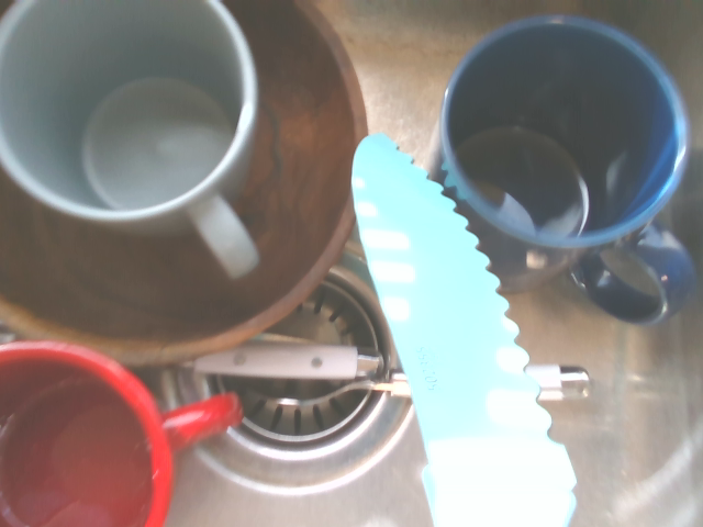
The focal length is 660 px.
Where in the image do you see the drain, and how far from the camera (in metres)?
(297, 405), 0.317 metres

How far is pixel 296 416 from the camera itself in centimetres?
31.7

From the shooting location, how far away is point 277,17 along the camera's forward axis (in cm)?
28.4

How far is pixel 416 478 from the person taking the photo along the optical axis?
31.0 centimetres

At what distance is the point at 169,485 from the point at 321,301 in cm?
12.8

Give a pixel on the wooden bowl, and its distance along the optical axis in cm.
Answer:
(303, 210), 30.2 cm

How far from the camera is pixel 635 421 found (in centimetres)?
31.8

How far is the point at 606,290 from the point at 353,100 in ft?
0.481

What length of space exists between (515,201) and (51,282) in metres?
0.208

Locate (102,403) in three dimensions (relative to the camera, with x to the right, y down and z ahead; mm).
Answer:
(-106, 59, 286)

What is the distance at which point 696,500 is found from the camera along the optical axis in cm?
30.2

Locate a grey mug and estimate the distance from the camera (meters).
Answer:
(121, 105), 0.295 meters

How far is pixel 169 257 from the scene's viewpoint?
30.0cm

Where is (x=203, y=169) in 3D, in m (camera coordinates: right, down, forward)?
(-0.065, -0.042, 0.293)

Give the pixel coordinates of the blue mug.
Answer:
(559, 143)

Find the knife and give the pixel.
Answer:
[457,363]

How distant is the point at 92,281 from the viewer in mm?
286

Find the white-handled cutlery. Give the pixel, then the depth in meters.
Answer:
(275,363), 0.299 meters

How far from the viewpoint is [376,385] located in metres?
0.314

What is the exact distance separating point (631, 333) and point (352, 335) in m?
0.135
